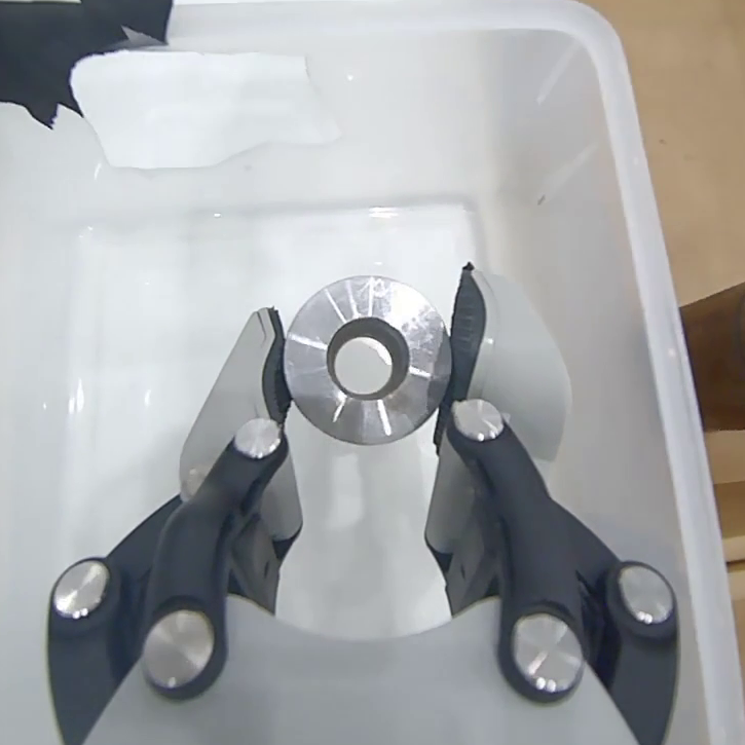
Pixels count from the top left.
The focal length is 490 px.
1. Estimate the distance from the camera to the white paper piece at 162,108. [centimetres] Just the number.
14.4
